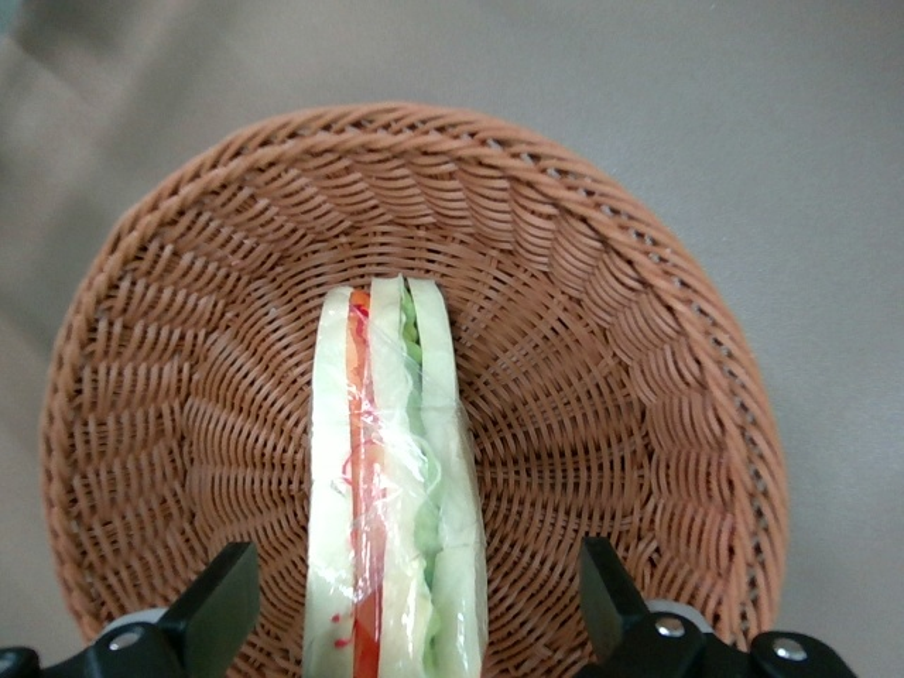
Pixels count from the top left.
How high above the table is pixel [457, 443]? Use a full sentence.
Pixel [457, 443] is 2.9 inches above the table.
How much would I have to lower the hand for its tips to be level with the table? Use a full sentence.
To bring its tips level with the table, the hand must descend 3.7 inches.
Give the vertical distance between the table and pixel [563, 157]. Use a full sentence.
Pixel [563, 157] is 2.2 inches above the table.
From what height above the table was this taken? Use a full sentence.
The lens's height over the table is 9.7 inches.
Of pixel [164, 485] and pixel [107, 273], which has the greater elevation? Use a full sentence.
Of pixel [164, 485] and pixel [107, 273], pixel [107, 273] is higher.
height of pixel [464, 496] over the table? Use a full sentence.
Relative to the table, the height of pixel [464, 496] is 3.4 inches.
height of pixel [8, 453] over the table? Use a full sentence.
Measured up from the table, pixel [8, 453] is at 0.0 inches.
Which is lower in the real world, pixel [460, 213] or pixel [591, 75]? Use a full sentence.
Of pixel [460, 213] and pixel [591, 75], pixel [591, 75] is lower.
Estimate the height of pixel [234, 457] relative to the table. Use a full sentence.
Relative to the table, the height of pixel [234, 457] is 0.6 inches.
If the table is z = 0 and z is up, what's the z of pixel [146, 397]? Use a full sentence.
Relative to the table, the height of pixel [146, 397] is 1.0 inches.
